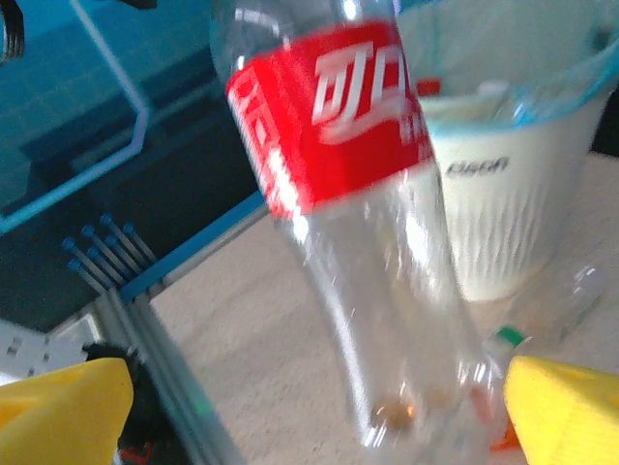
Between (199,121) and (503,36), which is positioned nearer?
(503,36)

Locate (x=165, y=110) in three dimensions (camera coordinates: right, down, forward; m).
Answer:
(-0.253, -0.218, 0.657)

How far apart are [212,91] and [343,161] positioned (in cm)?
66.1

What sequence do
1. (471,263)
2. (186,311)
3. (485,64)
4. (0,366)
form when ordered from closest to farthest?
1. (0,366)
2. (471,263)
3. (485,64)
4. (186,311)

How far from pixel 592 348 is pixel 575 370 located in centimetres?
43.0

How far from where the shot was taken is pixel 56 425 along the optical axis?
0.07m

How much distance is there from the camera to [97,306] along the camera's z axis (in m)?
0.70

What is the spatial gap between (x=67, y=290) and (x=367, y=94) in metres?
0.75

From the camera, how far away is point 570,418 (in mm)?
72

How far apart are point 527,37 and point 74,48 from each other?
1.988 feet

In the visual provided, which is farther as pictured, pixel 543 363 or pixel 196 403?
pixel 196 403

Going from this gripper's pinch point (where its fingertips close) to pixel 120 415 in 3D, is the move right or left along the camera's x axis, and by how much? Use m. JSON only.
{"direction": "left", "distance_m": 0.047}

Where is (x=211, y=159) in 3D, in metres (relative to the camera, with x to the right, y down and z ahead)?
(-0.197, -0.152, 0.749)

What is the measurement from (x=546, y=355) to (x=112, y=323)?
0.66 meters

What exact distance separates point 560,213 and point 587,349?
154 millimetres

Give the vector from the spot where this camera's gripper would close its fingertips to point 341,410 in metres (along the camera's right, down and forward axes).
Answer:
(0.035, 0.170, 0.351)

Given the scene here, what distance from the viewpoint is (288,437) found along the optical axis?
0.44 meters

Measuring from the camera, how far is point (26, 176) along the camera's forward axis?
1.872 feet

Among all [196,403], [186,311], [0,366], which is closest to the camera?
[0,366]

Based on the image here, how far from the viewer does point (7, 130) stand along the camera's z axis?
0.53m

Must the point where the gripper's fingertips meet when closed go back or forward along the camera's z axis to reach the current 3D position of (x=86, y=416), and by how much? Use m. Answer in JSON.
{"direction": "back", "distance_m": 0.017}

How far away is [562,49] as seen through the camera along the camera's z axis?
413mm

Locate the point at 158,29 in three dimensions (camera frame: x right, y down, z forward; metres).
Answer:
(-0.244, -0.329, 0.598)

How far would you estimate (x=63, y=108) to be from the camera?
564 mm

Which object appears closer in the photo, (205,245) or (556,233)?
(556,233)

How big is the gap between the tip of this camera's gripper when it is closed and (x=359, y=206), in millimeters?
49

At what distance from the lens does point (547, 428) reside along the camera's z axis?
0.08 metres
